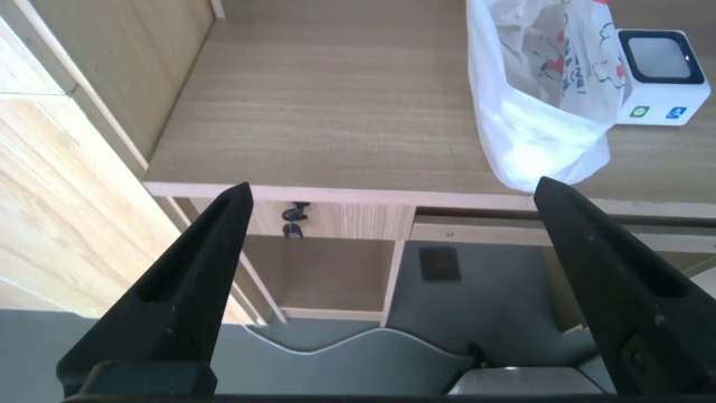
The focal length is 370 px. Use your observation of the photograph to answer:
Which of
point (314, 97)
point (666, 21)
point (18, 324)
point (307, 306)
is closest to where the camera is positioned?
point (314, 97)

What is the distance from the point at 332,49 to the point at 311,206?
0.239 m

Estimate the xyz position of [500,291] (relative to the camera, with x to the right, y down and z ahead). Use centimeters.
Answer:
(41.0, 22.7, 102.3)

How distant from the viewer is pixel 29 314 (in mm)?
1014

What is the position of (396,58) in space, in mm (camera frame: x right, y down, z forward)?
(60, -209, 507)

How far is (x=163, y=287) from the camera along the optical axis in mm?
85

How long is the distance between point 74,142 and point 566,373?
1.060 meters

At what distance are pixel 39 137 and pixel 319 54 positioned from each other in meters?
0.332

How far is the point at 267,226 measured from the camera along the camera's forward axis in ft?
1.558

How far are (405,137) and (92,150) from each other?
326 millimetres

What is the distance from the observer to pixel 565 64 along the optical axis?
1.380 feet

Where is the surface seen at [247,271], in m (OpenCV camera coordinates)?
(-0.208, 0.121, 0.726)

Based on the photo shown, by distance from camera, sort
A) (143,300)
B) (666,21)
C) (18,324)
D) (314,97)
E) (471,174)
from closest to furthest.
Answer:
(143,300) < (471,174) < (314,97) < (666,21) < (18,324)

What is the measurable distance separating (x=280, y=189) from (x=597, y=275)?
1.074 ft

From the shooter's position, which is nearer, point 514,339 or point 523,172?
point 523,172

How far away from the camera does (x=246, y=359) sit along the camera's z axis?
3.013ft

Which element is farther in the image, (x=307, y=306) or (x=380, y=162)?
(x=307, y=306)

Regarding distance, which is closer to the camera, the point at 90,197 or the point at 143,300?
the point at 143,300

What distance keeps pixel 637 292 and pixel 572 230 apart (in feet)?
0.097

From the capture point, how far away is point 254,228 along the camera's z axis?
49.2 centimetres

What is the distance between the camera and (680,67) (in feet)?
1.371

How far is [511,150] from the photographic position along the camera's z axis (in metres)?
0.343

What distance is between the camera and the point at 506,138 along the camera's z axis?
0.343 metres
